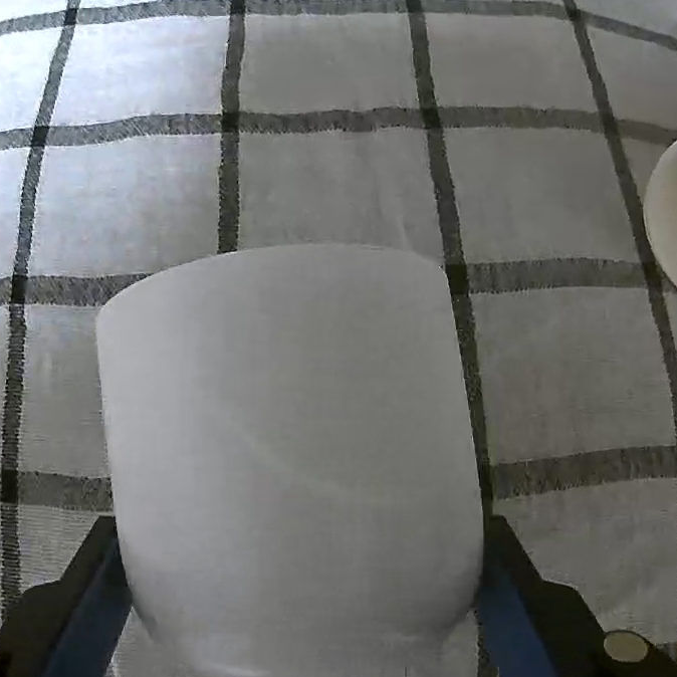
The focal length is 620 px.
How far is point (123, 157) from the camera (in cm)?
16.8
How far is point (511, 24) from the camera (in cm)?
17.9
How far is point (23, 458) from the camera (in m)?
0.146
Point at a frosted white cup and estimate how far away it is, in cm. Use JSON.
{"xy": [286, 405], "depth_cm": 8.9}
